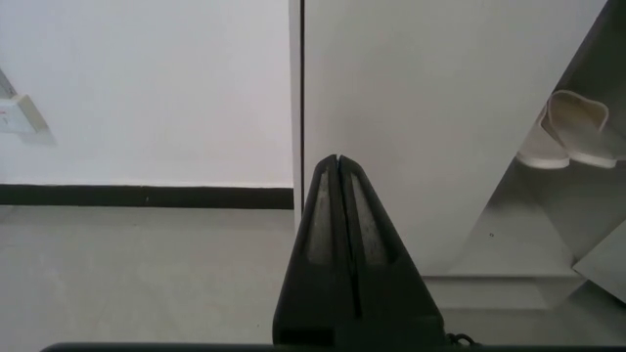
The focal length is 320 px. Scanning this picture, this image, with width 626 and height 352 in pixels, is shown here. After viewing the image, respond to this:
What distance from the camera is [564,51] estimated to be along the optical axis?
0.256 meters

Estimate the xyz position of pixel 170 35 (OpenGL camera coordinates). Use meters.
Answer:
(-0.211, 0.215, -0.483)

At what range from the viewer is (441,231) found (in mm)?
411

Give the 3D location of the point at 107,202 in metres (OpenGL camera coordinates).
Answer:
(-0.453, -0.053, -0.713)

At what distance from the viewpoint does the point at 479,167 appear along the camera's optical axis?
1.109ft

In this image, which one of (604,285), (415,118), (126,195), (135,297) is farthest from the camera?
(126,195)

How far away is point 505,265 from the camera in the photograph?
1.659ft

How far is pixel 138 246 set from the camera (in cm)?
65.7

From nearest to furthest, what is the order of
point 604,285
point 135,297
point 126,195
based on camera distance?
point 604,285
point 135,297
point 126,195

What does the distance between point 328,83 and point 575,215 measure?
49.1cm

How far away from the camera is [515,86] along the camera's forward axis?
27.5 centimetres

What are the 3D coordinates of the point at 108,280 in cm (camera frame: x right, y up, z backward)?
(-38.5, -19.1, -60.8)

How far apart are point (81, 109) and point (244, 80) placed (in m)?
0.300

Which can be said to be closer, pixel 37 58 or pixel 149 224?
pixel 37 58

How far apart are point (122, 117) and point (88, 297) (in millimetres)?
333

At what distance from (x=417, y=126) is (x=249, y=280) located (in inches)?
17.70

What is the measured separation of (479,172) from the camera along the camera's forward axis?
34.4 cm

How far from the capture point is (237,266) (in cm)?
63.1

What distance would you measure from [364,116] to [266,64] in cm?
28.3

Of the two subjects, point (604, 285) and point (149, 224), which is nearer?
point (604, 285)

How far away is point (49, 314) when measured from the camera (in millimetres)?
564

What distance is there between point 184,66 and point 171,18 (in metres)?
0.073

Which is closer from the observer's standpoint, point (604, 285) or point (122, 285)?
point (604, 285)
